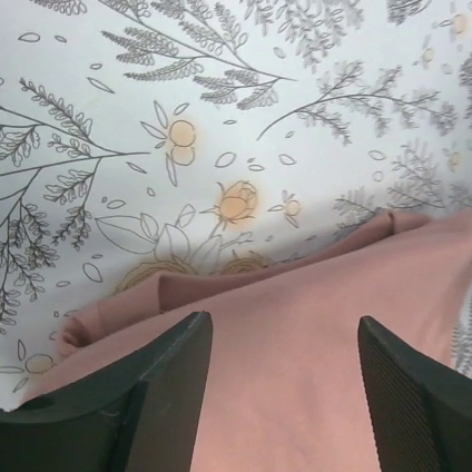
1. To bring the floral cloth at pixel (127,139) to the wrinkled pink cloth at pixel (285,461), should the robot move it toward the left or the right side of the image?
right
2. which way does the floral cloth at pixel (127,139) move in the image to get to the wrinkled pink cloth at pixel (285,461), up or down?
down
